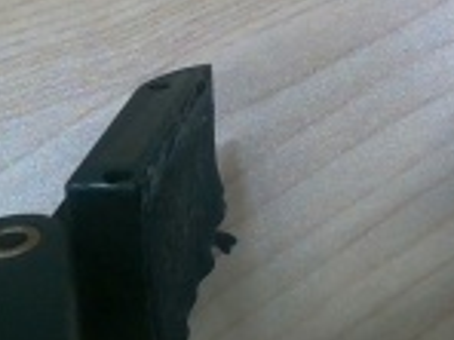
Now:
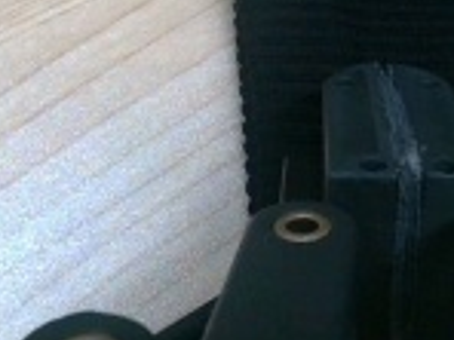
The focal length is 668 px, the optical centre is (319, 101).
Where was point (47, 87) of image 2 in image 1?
out of view
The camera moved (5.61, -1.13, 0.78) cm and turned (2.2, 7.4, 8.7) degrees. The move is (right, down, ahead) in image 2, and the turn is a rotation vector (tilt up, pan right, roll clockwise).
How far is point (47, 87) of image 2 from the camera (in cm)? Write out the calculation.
In image 1: out of view, so can't triangulate
Depth by eye ≈ 11.9 cm
